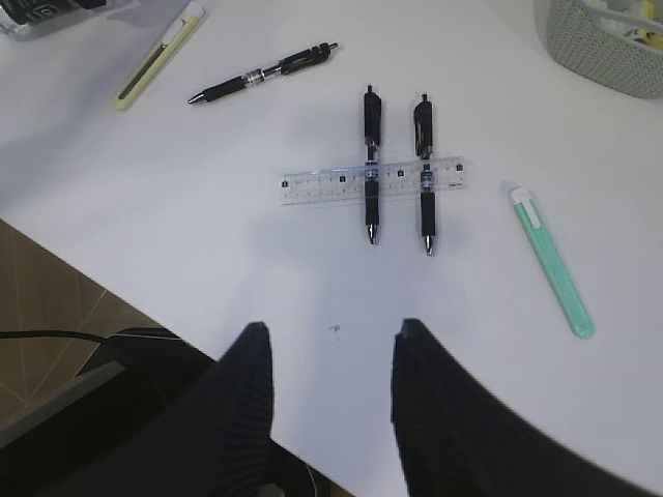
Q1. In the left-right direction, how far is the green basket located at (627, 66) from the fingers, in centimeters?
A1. right 24.6 centimeters

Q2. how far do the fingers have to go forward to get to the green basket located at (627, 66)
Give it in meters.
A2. about 0.321 meters

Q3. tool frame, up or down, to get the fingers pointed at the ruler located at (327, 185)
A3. down

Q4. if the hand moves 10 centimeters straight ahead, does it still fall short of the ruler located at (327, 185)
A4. yes

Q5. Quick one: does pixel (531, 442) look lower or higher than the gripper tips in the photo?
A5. lower

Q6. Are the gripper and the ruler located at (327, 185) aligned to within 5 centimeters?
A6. no

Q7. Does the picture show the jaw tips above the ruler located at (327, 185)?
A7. no

